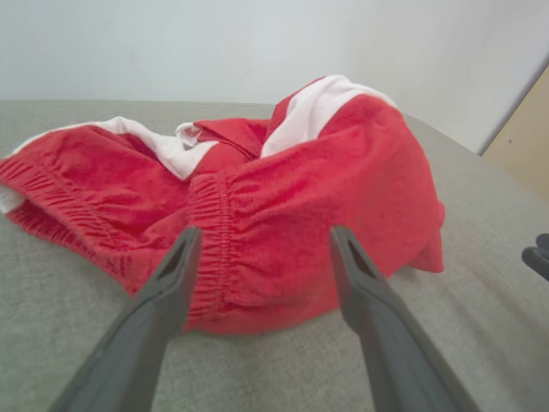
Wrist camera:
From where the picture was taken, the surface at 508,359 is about 0.207 m away.
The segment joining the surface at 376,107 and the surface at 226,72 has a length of 0.443 m.
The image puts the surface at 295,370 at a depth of 0.148 m.
